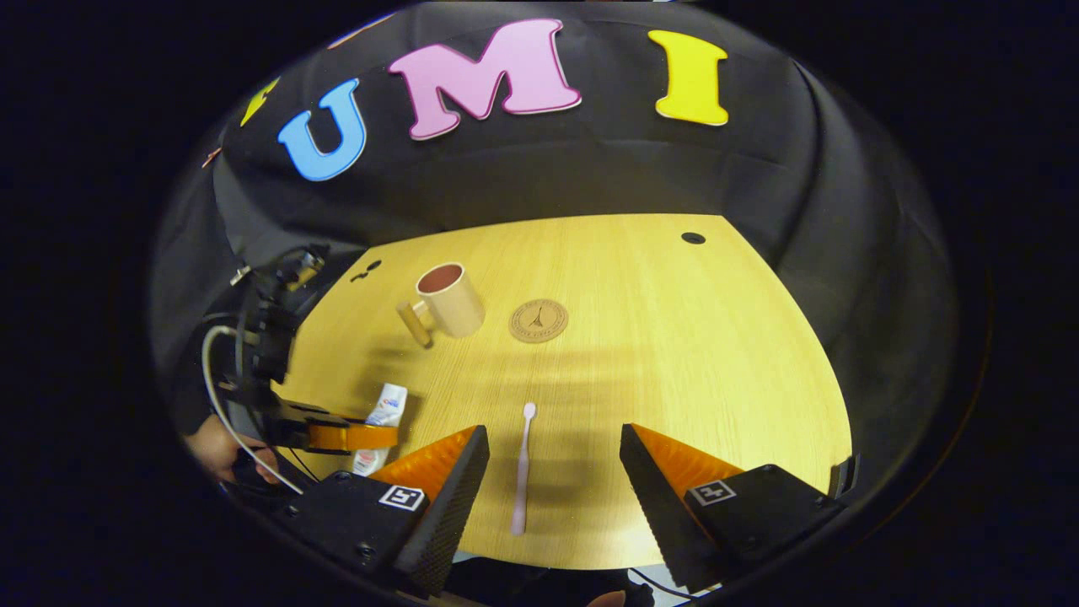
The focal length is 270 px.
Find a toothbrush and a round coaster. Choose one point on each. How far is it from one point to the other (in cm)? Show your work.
Toothbrush: pixel (529, 405), depth ≈ 29.9 cm
Round coaster: pixel (541, 317), depth ≈ 41.0 cm
Offset in the image plane ≈ 11.6 cm
Depth offset = 41.0 - 29.9 = 11.1 cm
Straight-line distance = √(offset in the image plane² + depth offset²) = √(11.6² + 11.1²) = 16.1 cm
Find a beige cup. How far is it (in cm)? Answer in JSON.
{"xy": [451, 319], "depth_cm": 38.3}
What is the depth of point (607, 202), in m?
0.588
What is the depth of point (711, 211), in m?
0.555
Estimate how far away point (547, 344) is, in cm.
37.0
